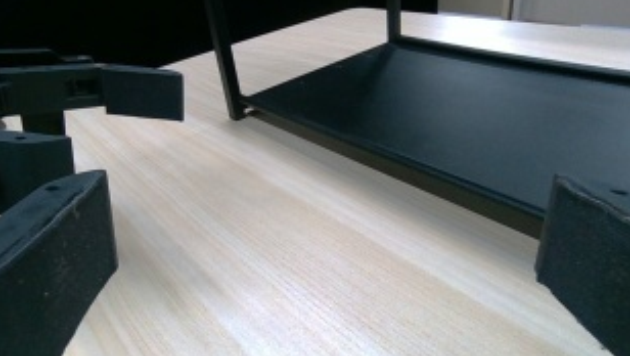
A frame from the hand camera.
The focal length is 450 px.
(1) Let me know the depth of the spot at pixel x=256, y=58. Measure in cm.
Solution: 52.4
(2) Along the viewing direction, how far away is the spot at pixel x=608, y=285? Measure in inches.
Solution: 3.1
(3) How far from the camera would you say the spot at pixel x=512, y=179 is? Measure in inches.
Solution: 9.6
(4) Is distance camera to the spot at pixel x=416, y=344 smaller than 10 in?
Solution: yes
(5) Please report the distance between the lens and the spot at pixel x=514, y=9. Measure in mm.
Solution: 1581
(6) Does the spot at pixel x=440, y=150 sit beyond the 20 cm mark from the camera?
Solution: yes
